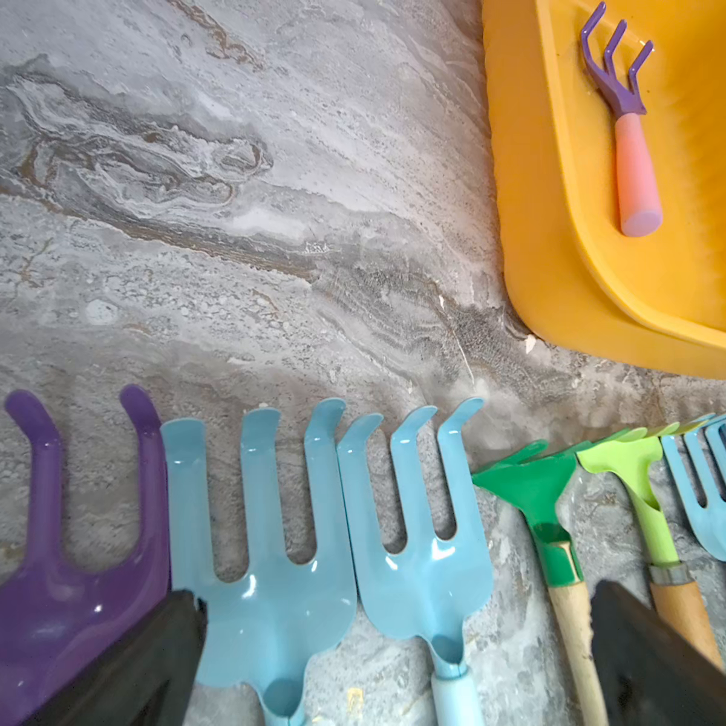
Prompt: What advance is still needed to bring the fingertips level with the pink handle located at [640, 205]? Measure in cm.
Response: The pink handle located at [640, 205] is 23.8 cm ahead.

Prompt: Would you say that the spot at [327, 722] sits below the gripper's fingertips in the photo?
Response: Yes.

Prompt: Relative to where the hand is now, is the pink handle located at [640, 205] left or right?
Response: That's right.

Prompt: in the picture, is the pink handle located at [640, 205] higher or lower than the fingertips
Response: The pink handle located at [640, 205] is higher in the picture.

